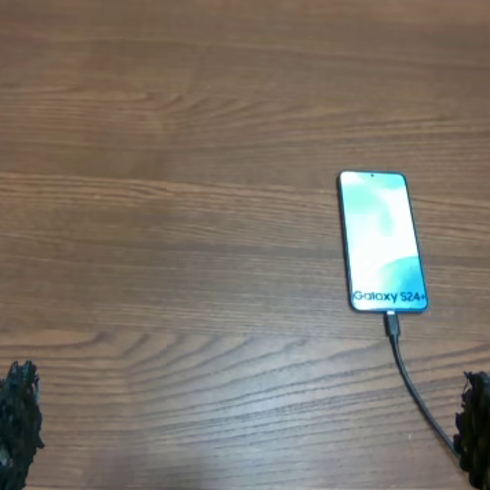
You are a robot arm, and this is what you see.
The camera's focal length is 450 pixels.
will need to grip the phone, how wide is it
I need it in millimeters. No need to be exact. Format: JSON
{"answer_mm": 77}

